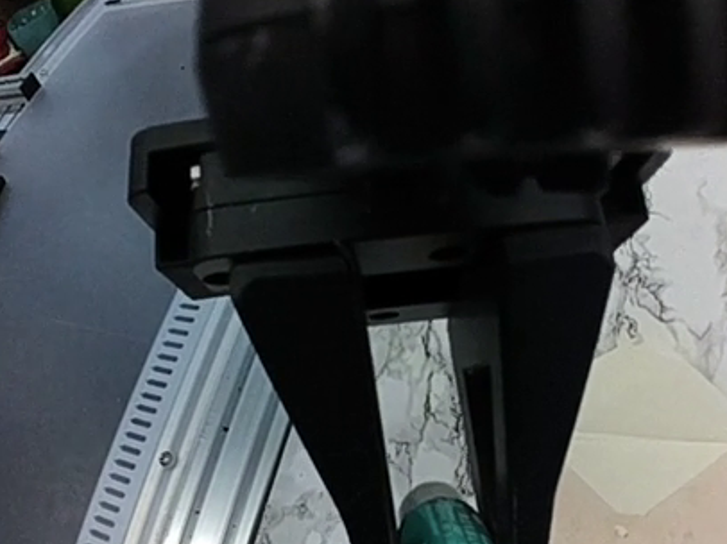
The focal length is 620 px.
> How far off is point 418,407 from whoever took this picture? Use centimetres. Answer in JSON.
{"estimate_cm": 38.2}
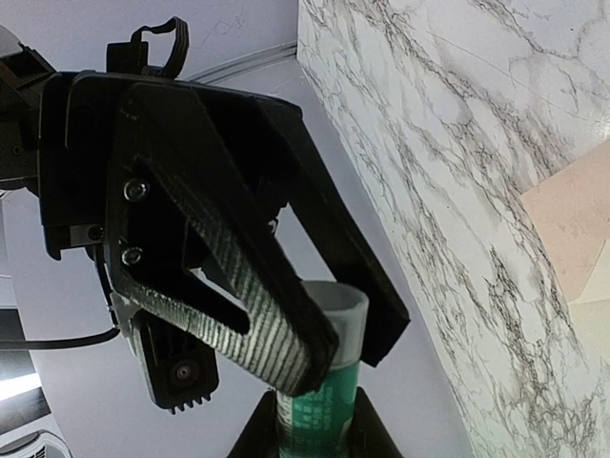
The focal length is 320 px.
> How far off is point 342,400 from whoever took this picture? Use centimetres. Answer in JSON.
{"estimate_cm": 6.5}
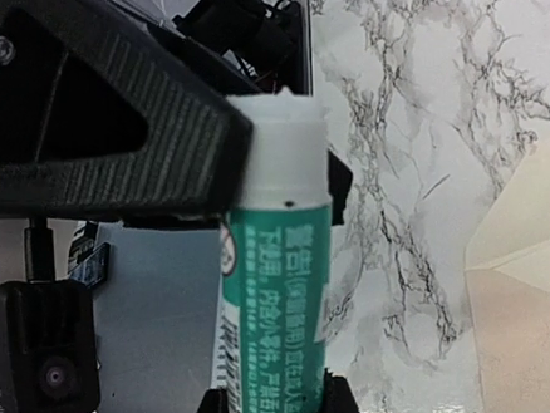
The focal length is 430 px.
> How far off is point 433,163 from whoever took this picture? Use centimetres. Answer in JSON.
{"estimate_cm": 33.5}
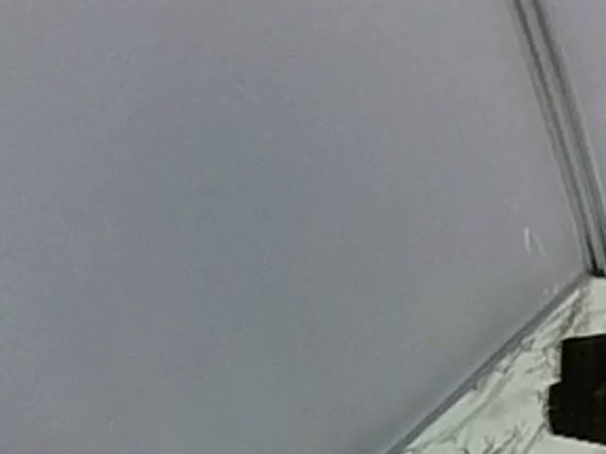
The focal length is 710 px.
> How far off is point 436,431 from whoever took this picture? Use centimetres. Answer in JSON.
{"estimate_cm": 71.2}
